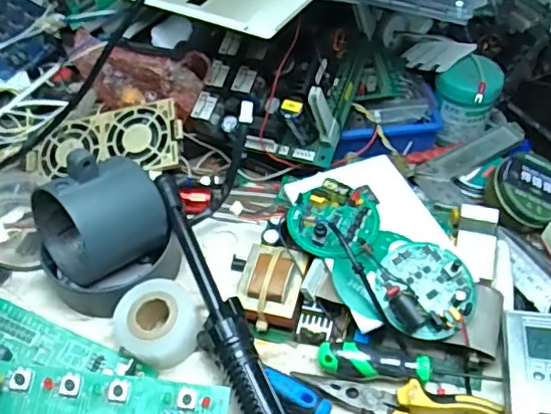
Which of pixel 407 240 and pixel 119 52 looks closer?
pixel 407 240

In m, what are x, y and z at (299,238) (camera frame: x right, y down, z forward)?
(0.019, 0.024, 0.455)

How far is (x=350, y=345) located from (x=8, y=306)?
0.253 m

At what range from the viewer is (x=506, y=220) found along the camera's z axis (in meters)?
0.509

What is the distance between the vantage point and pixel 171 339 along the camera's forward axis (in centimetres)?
43.1

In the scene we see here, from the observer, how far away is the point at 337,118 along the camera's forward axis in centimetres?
51.7

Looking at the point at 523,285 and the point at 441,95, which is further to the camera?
the point at 441,95

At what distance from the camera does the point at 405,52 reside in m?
0.604

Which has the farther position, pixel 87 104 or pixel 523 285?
pixel 87 104

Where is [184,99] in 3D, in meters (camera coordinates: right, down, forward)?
(-0.081, -0.095, 0.527)

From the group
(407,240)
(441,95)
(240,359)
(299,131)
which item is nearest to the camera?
(240,359)

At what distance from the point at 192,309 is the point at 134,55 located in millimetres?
239

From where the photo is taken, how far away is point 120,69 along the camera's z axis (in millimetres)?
536

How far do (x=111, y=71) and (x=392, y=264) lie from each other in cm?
30.4

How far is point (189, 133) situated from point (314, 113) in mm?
145

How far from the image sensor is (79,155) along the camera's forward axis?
1.373 ft

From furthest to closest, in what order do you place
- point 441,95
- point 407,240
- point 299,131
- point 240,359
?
point 441,95
point 299,131
point 407,240
point 240,359

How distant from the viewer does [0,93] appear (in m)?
0.562

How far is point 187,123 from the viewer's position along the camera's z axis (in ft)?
1.859

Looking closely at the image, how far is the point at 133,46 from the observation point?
0.533 metres

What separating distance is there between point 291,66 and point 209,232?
16.0cm

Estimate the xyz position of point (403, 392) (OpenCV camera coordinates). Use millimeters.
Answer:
(88, 126, 402)

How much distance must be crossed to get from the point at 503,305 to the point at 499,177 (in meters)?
0.123
